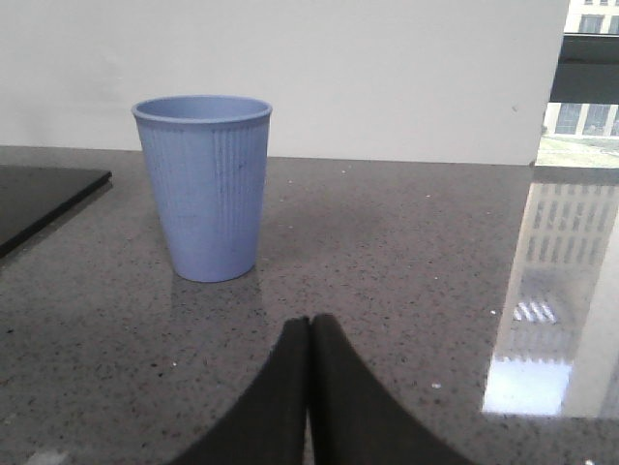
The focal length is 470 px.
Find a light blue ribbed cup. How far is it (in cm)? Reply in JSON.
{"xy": [203, 140], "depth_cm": 25.4}
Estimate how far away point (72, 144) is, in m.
0.591
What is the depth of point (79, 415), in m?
0.205
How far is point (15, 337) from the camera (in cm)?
25.2
